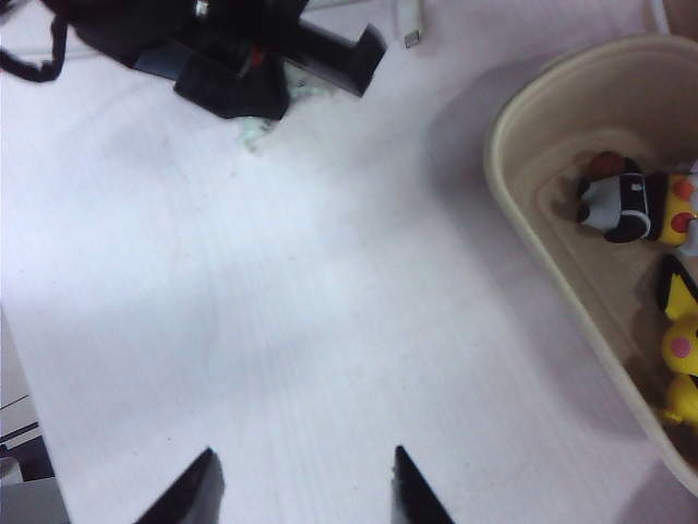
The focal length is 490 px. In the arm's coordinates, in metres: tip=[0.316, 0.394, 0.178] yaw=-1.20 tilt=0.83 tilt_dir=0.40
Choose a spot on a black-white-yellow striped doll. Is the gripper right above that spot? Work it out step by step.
Black-white-yellow striped doll: pixel (630, 209)
Where the gripper would land: (348, 424)
Gap right in the picture ≈ 0.122 m
Gap up in the picture ≈ 0.092 m
Picture right, in the arm's axes = (cos(yaw), sin(yaw)) = (cos(-1.20), sin(-1.20)) = (0.362, -0.932)
Picture up, in the arm's axes = (-sin(yaw), cos(yaw)) = (0.932, 0.362)
Move = gap right × picture right + gap up × picture up = 0.122 × (0.362, -0.932) + 0.092 × (0.932, 0.362) = (0.130, -0.080) m
Goal = tip + move = (0.316, 0.394) + (0.130, -0.080) = (0.446, 0.314) m
Distance to move = √(0.130² + (-0.080)²) = 0.153 m
Lined up (within 0.02 m)? 0.153 ≥ 0.02, so no
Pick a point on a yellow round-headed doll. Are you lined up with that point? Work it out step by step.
Yellow round-headed doll: pixel (682, 349)
Where the gripper would land: (348, 424)
Gap right in the picture ≈ 0.138 m
Gap up in the picture ≈ 0.033 m
Picture right, in the arm's axes = (cos(yaw), sin(yaw)) = (cos(-1.20), sin(-1.20)) = (0.362, -0.932)
Picture up, in the arm's axes = (-sin(yaw), cos(yaw)) = (0.932, 0.362)
Move = gap right × picture right + gap up × picture up = 0.138 × (0.362, -0.932) + 0.033 × (0.932, 0.362) = (0.081, -0.117) m
Goal = tip + move = (0.316, 0.394) + (0.081, -0.117) = (0.397, 0.277) m
Distance to move = √(0.081² + (-0.117)²) = 0.142 m
Lined up (within 0.02 m)? 0.142 ≥ 0.02, so no
